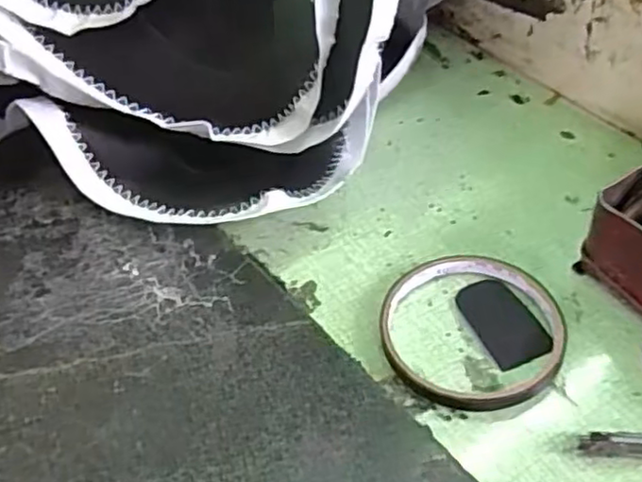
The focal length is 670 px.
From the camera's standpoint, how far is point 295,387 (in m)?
0.278

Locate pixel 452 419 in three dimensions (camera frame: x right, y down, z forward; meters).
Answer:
(0.056, 0.076, 0.287)

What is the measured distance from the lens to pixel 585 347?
0.306 m

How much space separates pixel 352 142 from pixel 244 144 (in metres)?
0.073

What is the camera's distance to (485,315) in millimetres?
324

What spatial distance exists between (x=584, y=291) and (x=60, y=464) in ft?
0.810

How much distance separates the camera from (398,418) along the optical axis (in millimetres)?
263

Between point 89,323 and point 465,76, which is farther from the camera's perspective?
point 465,76

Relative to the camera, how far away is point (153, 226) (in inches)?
13.89

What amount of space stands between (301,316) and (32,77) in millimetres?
192

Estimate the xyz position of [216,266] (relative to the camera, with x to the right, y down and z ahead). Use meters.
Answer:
(-0.051, 0.012, 0.332)

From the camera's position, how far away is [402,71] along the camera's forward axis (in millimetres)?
439

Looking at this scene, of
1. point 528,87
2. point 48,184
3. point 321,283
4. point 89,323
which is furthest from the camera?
point 528,87

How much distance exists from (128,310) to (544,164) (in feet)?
0.812

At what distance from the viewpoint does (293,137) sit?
365 millimetres

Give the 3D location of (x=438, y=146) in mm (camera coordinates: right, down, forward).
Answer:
(73, -58, 418)

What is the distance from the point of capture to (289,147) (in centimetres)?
36.9

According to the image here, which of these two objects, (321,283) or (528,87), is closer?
(321,283)

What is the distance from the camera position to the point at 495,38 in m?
0.473

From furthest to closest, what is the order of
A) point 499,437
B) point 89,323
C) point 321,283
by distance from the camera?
point 321,283 > point 89,323 > point 499,437

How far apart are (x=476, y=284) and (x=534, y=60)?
0.623ft

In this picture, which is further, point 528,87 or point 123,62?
point 528,87

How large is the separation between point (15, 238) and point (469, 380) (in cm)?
24.8
